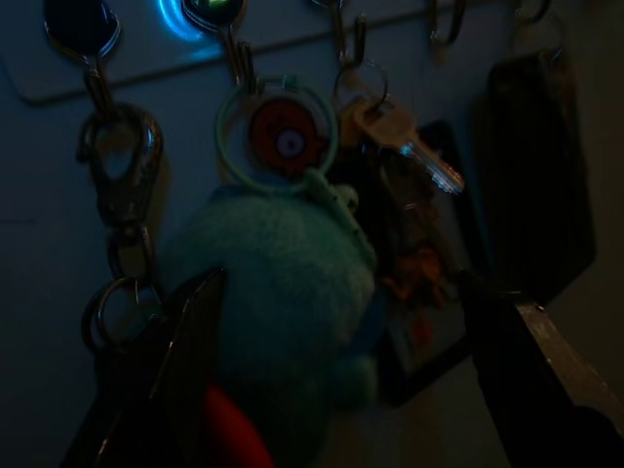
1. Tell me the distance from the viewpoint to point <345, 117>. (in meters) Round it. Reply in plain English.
Point <345, 117> is at a depth of 0.15m.
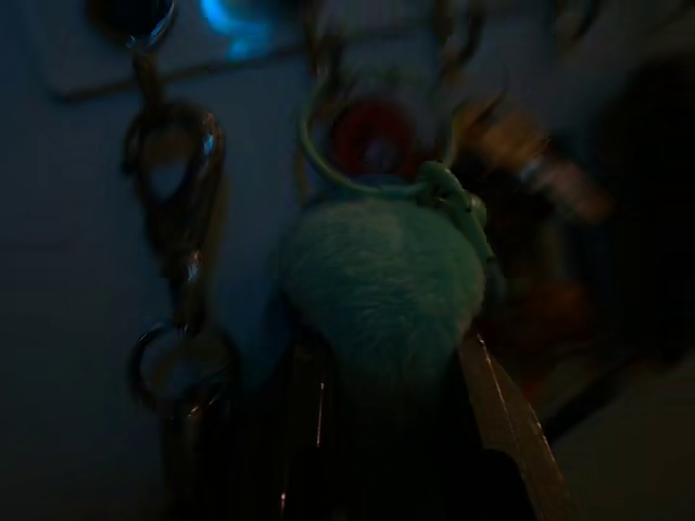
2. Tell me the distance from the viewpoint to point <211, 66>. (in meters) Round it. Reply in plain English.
Point <211, 66> is at a depth of 0.12m.
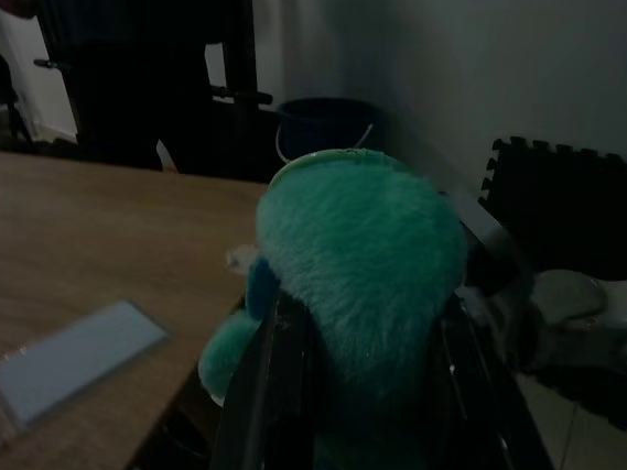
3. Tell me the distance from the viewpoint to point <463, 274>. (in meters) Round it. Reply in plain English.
Point <463, 274> is at a depth of 0.08m.
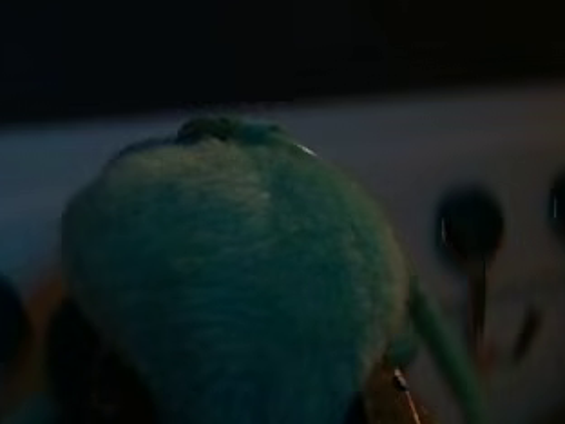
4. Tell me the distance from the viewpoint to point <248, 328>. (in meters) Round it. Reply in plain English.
Point <248, 328> is at a depth of 0.08m.
